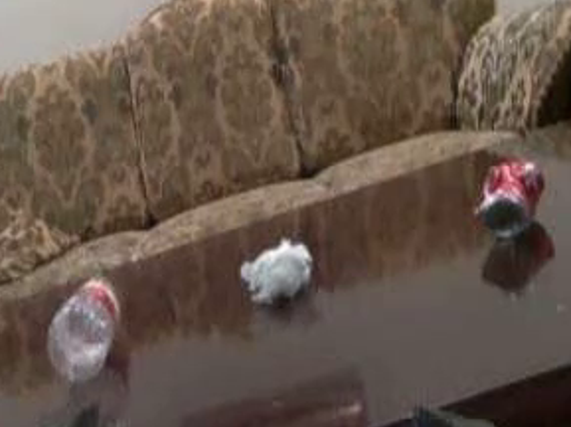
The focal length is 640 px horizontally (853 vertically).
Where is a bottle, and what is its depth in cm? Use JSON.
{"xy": [83, 325], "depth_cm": 67.9}
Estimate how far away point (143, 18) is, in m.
2.48
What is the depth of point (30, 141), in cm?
219.4
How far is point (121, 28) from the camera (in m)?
2.48
